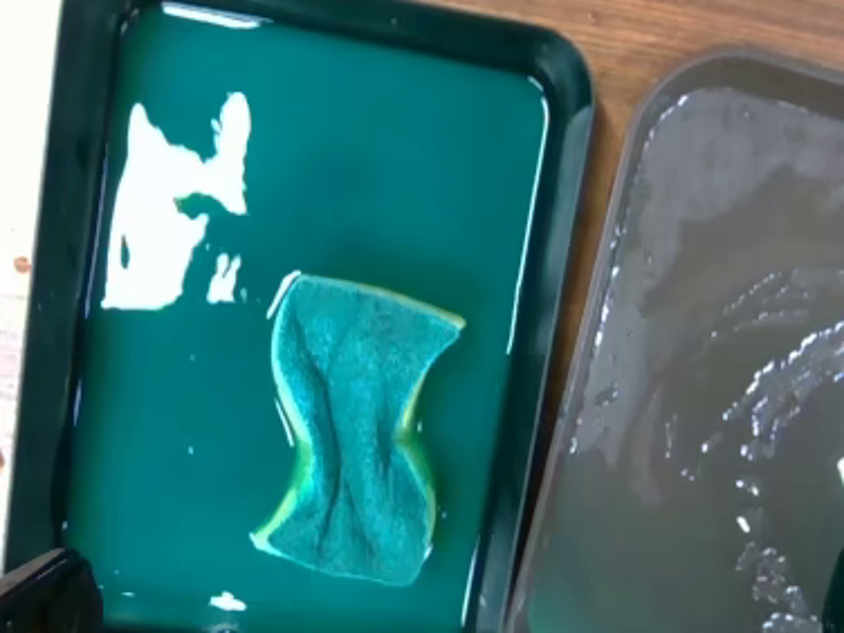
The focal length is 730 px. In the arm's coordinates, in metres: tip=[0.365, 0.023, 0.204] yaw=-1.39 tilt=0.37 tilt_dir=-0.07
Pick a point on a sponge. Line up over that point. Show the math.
Sponge: at (360, 337)
Where the gripper would land: (413, 373)
Gap right in the image ~ -0.021 m
Gap up in the image ~ 0.014 m
Image right, in the arm's axes = (cos(yaw), sin(yaw)) = (cos(-1.39), sin(-1.39)) = (0.180, -0.984)
Image up, in the arm's axes = (-sin(yaw), cos(yaw)) = (0.984, 0.180)
Move = gap right * image right + gap up * image up = -0.021 * (0.180, -0.984) + 0.014 * (0.984, 0.180) = (0.010, 0.023) m
Target = tip + move = (0.365, 0.023) + (0.010, 0.023) = (0.375, 0.046) m
Distance to move = sqrt(0.010**2 + 0.023**2) = 0.025 m
Already lined up (within 0.02 m)? 0.025 >= 0.02, so no
